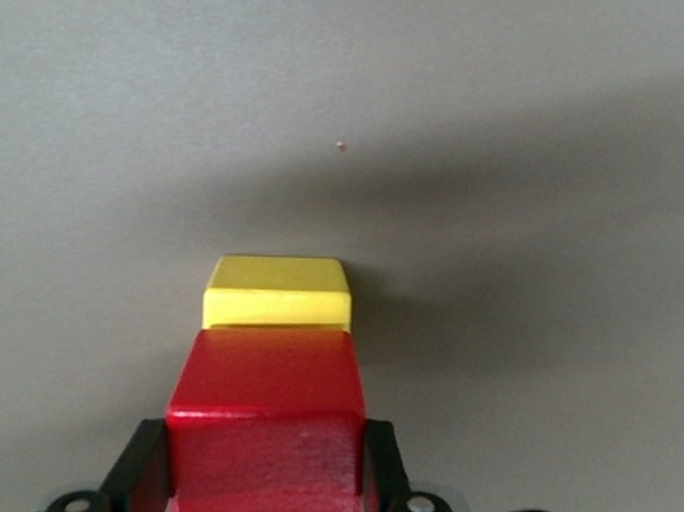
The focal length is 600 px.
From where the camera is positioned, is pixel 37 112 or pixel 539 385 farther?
pixel 539 385

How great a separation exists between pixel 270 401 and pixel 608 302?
16.9cm

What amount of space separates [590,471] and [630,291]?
0.086 metres

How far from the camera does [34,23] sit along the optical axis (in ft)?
0.682

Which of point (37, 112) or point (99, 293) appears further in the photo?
point (99, 293)

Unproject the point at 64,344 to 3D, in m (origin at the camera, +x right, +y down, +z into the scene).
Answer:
(-0.115, 0.037, 0.242)

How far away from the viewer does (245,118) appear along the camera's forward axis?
225mm

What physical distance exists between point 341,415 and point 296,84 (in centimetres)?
12.8

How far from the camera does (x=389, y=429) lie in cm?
15.4

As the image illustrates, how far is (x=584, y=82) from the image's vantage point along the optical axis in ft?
0.765

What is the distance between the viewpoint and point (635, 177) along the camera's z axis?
0.246 m

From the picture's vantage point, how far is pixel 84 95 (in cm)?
21.6

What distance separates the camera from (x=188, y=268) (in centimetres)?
23.8

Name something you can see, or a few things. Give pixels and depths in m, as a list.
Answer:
- deep red block (266, 446): 0.151 m
- yellow cube (279, 293): 0.198 m

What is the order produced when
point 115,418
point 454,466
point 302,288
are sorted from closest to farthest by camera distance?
point 302,288 → point 115,418 → point 454,466

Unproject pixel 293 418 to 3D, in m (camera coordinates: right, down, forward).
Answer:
(-0.012, 0.040, 0.150)

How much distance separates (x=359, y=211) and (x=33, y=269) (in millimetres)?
133

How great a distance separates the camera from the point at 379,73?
22.5 cm
